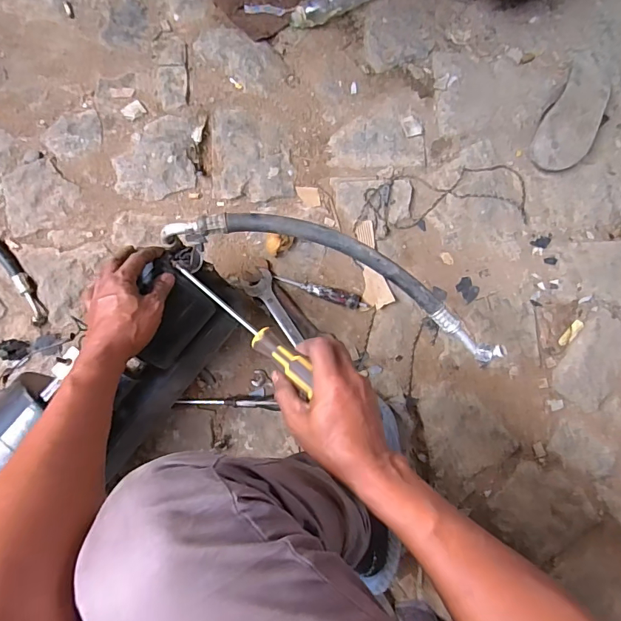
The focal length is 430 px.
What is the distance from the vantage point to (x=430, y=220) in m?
0.825

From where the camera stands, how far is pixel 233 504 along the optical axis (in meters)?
0.272

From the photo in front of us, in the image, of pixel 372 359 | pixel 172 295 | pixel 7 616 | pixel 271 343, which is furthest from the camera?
pixel 372 359

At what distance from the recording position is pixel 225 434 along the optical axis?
762 mm

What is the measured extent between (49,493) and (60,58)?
35.15 inches

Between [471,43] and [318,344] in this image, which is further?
[471,43]

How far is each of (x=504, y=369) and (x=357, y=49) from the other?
68.7 cm

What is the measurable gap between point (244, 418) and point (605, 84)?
0.886 metres

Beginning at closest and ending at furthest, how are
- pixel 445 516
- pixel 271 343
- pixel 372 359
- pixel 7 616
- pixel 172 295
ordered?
pixel 7 616
pixel 445 516
pixel 271 343
pixel 172 295
pixel 372 359

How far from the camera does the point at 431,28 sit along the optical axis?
85.9 centimetres

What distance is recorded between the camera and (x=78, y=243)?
80.6cm

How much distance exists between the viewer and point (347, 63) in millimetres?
861

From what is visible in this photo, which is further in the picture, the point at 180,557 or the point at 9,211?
the point at 9,211

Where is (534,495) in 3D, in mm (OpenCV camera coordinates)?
(386, 318, 742)

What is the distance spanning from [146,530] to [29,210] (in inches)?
30.38

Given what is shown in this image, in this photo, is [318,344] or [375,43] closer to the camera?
[318,344]

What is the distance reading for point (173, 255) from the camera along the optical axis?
1.834 ft

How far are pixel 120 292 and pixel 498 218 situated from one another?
0.685 m

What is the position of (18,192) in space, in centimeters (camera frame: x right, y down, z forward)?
(-54.6, -22.1, 80.8)

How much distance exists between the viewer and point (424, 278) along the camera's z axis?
2.690 ft

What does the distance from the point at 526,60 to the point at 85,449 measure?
99.2cm

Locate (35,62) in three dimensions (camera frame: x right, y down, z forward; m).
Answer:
(-0.541, -0.488, 0.848)

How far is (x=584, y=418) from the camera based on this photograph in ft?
2.529
